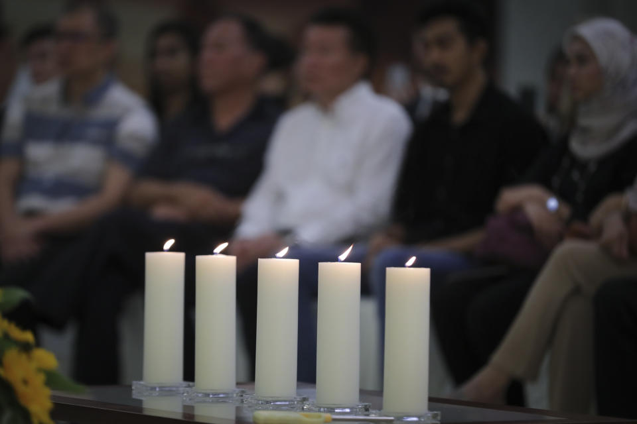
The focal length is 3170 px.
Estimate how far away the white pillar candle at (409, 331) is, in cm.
431.5
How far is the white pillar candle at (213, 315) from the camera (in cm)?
452.0
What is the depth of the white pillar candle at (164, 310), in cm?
461.3
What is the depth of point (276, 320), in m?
4.414
